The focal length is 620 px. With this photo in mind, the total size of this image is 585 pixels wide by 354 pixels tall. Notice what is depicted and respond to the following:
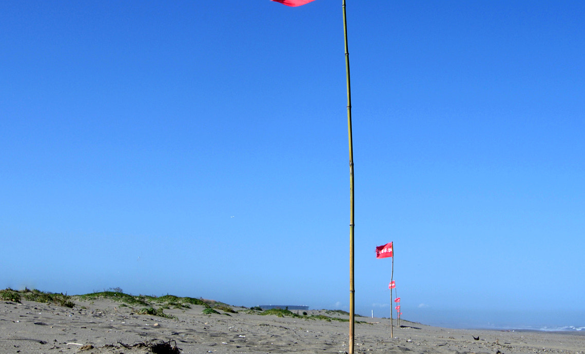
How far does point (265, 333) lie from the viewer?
1353 centimetres

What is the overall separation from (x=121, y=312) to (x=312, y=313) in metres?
13.2

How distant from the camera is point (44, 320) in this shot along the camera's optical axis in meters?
12.0

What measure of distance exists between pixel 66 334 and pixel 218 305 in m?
13.6

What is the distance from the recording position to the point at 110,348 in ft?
25.6

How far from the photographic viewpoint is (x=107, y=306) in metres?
17.5

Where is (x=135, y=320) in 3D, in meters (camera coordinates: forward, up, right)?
(13.86, -3.00, -3.28)

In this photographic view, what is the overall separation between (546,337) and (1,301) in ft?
61.0

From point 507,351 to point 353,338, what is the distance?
468cm

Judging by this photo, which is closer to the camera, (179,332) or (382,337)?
(179,332)

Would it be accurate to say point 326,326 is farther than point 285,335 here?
Yes

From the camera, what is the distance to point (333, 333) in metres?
15.7

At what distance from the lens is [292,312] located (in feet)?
88.1

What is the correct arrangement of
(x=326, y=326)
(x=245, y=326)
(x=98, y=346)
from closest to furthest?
1. (x=98, y=346)
2. (x=245, y=326)
3. (x=326, y=326)

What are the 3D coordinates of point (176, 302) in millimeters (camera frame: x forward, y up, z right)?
(21352, -4069, -3747)

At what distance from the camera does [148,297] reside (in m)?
22.3

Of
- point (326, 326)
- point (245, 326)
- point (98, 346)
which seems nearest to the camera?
point (98, 346)

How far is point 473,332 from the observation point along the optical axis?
2589cm

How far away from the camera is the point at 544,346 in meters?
16.2

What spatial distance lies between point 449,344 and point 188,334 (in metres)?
5.84

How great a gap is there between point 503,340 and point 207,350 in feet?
36.7

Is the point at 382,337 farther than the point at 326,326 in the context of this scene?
No

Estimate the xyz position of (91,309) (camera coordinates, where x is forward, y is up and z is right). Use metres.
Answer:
(16.12, -3.19, -4.88)
